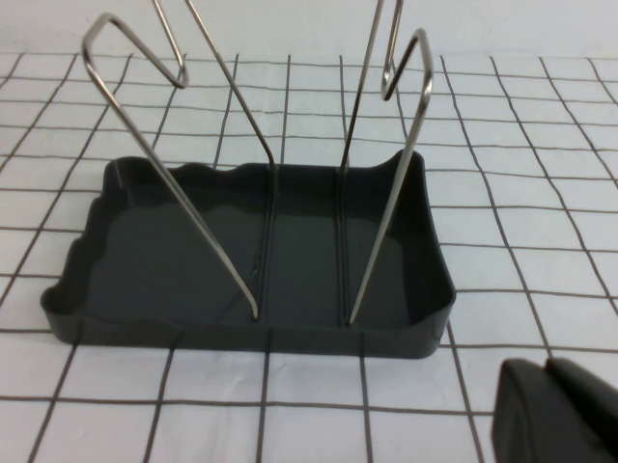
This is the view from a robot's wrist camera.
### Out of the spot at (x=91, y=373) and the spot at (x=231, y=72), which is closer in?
spot at (x=91, y=373)

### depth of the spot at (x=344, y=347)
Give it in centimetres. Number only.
30.1

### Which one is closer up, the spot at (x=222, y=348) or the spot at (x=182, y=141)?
spot at (x=222, y=348)

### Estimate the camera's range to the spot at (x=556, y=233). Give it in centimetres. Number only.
39.1

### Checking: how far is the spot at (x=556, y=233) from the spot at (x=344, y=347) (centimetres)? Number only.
18.2

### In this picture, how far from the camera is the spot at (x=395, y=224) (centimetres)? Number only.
38.5

